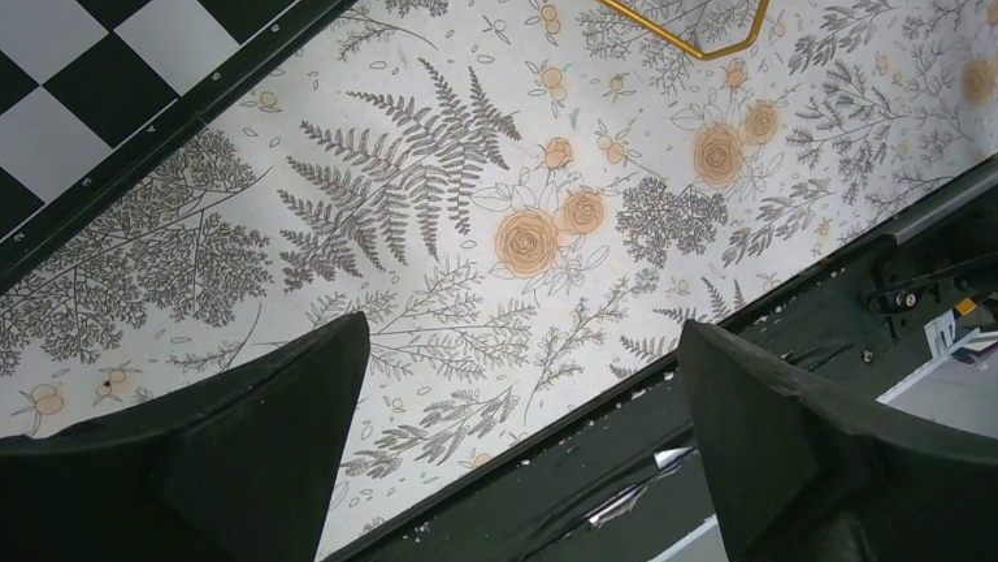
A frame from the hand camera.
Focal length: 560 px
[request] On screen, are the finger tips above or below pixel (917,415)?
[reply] Above.
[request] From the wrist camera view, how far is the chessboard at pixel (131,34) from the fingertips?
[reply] 231 millimeters.
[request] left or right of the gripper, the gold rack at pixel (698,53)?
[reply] Right.
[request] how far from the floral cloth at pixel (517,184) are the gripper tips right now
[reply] 194 millimeters.
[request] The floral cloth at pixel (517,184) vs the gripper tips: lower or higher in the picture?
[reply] Higher.
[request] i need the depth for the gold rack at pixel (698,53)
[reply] 359 millimeters.
